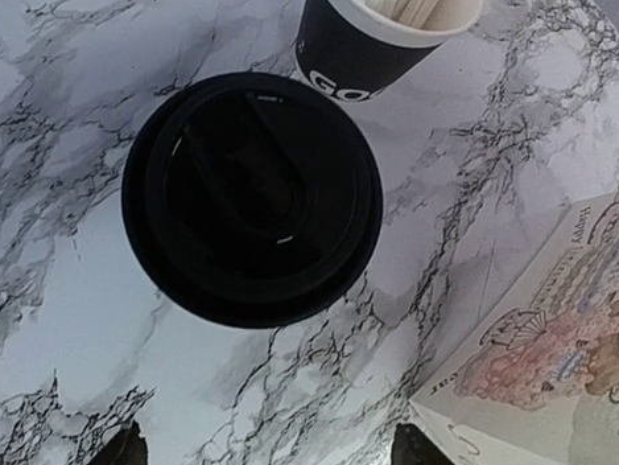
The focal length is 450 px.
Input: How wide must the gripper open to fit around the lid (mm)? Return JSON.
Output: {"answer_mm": 87}
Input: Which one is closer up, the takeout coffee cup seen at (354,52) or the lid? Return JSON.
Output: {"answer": "lid"}
